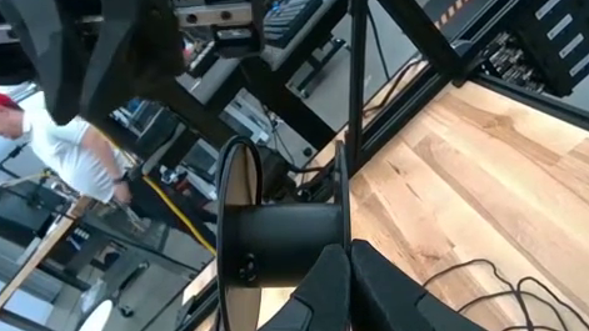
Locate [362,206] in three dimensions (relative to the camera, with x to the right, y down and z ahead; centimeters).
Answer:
(11.3, 6.9, 66.8)

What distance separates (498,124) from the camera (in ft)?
1.784

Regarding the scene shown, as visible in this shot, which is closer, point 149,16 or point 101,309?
point 149,16

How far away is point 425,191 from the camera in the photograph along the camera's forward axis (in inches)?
22.37

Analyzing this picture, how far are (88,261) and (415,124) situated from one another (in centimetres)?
370.8

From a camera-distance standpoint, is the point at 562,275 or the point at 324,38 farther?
the point at 324,38

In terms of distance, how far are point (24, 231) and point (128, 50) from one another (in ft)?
14.035

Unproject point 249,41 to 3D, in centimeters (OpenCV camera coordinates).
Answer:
(-2.8, -7.8, 26.4)

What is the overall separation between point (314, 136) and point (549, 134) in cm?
78.3

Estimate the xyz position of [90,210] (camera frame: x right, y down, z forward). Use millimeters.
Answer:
(-1443, 323, 2926)

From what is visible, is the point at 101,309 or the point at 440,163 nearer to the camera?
the point at 440,163

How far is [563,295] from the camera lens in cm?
33.7

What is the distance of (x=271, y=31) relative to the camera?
125.2 centimetres

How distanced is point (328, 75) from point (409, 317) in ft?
12.558

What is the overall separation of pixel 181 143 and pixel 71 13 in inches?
36.60

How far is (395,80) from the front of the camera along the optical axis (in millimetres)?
854

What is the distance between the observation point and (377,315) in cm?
7.2

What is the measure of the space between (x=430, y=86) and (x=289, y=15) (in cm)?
62.3

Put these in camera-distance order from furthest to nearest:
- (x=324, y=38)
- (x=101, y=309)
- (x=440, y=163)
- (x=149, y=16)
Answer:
1. (x=101, y=309)
2. (x=324, y=38)
3. (x=440, y=163)
4. (x=149, y=16)

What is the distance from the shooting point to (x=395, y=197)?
614mm

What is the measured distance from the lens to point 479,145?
54.5 centimetres

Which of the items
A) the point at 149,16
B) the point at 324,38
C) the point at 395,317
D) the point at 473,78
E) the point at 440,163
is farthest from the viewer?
the point at 324,38

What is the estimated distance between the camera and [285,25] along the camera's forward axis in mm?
1149
